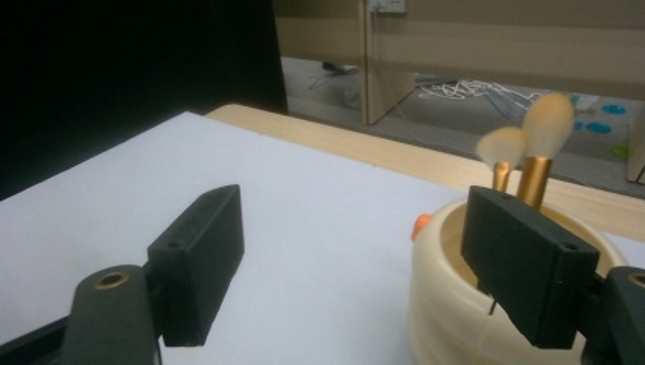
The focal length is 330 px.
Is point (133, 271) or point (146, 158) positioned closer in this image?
point (133, 271)

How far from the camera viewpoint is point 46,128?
101.2 cm

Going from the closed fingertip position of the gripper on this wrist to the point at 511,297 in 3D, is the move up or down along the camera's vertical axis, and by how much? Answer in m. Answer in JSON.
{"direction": "down", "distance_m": 0.021}

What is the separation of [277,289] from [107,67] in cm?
117.9

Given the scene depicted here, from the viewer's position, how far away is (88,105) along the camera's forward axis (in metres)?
1.09

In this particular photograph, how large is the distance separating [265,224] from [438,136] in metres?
1.58

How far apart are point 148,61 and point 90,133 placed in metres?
0.33

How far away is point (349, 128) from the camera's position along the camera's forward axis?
6.223 feet

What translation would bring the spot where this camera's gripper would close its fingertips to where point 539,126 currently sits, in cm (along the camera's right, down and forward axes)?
(11.1, -3.7, 7.0)

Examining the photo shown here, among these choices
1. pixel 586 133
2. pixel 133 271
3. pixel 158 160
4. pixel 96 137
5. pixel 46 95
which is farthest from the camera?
pixel 586 133

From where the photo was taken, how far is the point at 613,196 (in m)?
0.35

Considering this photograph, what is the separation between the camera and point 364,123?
191.5cm

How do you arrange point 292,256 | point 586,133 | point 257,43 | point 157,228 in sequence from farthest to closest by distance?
point 586,133
point 257,43
point 157,228
point 292,256

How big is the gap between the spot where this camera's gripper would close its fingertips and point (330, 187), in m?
0.28

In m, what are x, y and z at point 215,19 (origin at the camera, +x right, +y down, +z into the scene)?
(-0.441, -0.674, 1.355)

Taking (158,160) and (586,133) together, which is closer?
(158,160)

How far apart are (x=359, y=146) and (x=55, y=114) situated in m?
1.05

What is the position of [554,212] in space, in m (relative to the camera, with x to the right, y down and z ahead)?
(0.133, 0.017, 0.188)

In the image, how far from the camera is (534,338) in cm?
7.2

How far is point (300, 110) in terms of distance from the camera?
2.16 m

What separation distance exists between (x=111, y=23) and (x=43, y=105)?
344mm

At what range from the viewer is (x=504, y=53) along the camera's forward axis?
1.34m

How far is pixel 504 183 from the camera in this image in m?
0.19

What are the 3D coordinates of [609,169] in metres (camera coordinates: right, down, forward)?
(1.226, -0.056, 1.403)

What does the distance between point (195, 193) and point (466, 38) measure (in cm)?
138.6

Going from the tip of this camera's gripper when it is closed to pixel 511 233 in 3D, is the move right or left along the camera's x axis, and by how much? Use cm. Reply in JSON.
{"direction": "right", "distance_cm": 3.7}

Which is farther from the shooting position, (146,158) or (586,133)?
(586,133)
